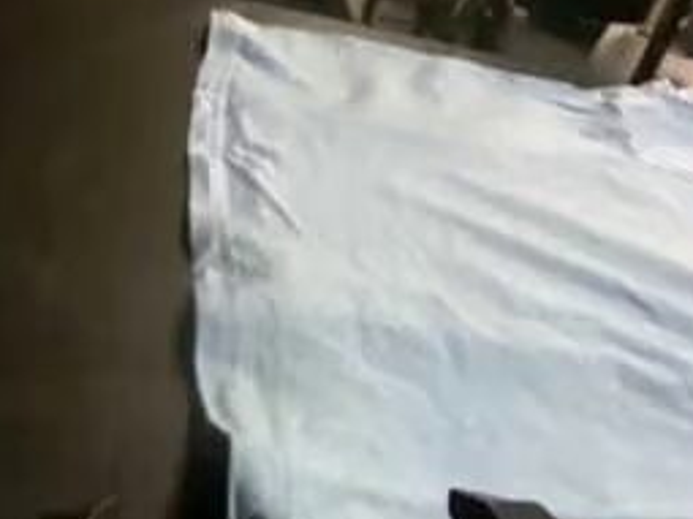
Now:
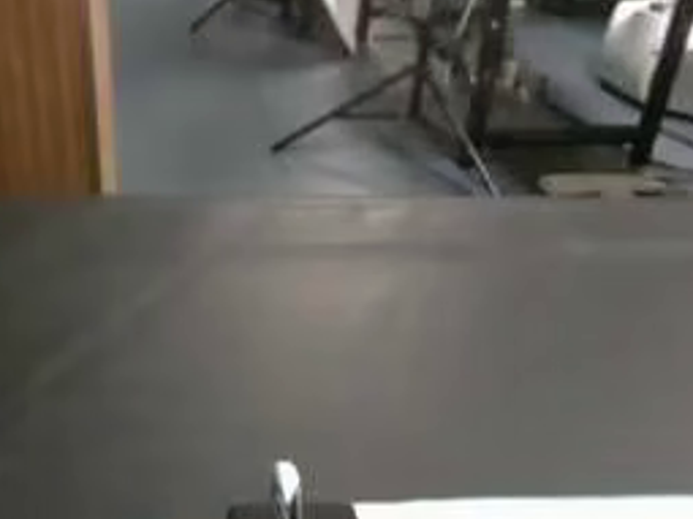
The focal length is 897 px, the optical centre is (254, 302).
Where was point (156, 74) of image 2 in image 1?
hidden
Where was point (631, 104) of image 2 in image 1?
hidden
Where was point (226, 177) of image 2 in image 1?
hidden
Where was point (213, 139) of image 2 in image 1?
hidden
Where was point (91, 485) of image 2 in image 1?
[101, 105]
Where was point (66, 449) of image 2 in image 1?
[86, 87]
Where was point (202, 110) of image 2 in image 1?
hidden
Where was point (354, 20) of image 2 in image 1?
out of view
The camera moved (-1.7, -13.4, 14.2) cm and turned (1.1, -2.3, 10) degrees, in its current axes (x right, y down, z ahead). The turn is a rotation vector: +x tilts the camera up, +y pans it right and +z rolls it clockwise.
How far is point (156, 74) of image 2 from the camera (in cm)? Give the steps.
Same point in image 1: hidden, so can't triangulate
Estimated depth ≈ 278.5 cm
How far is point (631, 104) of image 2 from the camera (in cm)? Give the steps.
Same point in image 1: hidden, so can't triangulate
Estimated depth ≈ 277.6 cm
